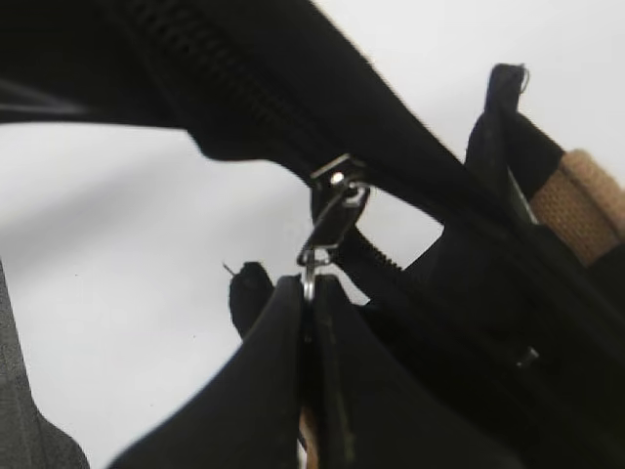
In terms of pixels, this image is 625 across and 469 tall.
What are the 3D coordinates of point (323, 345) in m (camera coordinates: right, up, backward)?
(0.002, -0.024, -0.088)

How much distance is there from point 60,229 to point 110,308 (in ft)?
0.270

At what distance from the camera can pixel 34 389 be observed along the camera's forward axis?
12.48 inches

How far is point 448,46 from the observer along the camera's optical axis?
1.196 feet

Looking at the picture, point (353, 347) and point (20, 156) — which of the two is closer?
point (353, 347)

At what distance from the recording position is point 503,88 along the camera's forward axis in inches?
5.85

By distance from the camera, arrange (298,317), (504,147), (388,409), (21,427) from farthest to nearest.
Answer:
(21,427) → (504,147) → (298,317) → (388,409)

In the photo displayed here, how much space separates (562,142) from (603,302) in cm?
23.9

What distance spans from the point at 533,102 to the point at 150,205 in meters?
0.283

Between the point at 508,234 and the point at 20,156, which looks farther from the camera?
the point at 20,156

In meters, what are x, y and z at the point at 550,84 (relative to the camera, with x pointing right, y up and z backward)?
(0.164, 0.092, -0.336)

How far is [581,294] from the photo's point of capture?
112 mm

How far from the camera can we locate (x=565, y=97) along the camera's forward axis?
330 millimetres

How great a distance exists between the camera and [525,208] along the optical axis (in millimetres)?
155

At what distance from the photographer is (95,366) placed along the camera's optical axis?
315 millimetres

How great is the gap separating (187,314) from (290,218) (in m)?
0.093

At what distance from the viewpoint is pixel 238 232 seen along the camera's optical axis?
0.335m

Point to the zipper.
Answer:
(332, 209)
